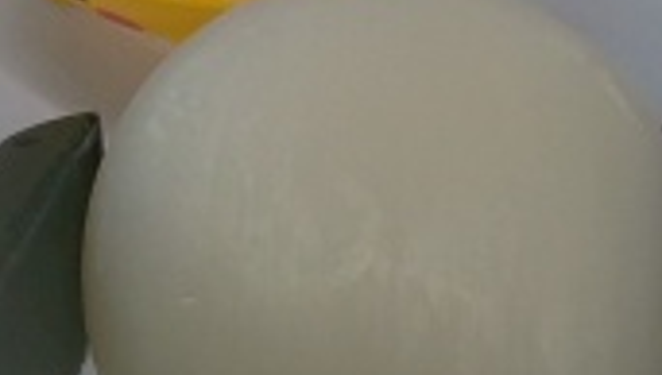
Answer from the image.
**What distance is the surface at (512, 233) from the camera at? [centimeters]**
roughly 7.1 centimeters

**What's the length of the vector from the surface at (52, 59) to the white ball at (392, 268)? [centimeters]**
roughly 16.6 centimeters

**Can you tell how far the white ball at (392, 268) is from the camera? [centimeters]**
roughly 6.9 centimeters

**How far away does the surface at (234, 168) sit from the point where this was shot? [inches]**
roughly 2.8 inches

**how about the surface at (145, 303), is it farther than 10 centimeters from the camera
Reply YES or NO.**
NO

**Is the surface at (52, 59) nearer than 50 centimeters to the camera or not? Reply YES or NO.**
YES

